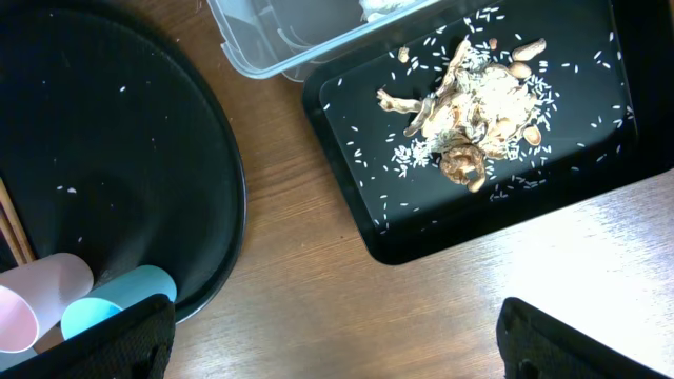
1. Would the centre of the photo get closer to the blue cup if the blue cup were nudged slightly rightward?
yes
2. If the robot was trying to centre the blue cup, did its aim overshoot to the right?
yes
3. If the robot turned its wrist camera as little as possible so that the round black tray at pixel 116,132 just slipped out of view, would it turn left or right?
right
